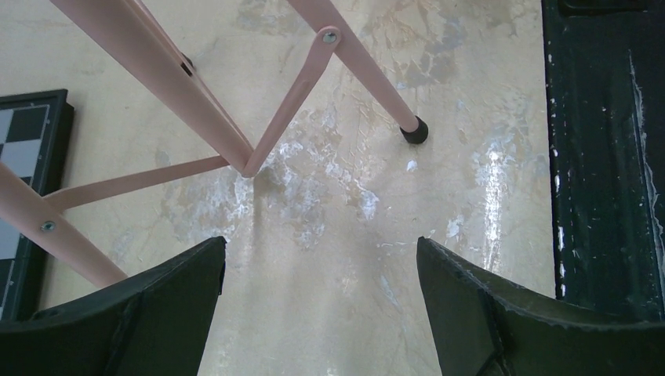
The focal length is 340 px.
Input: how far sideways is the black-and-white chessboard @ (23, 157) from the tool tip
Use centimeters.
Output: 27.3 to the left
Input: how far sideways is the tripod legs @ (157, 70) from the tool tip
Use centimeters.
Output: 7.2 to the left
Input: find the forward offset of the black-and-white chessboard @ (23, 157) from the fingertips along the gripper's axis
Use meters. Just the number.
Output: 0.141
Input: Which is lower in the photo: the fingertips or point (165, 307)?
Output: point (165, 307)
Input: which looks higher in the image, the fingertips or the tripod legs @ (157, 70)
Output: the tripod legs @ (157, 70)
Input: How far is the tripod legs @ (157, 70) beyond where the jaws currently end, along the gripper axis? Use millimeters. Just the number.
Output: 59
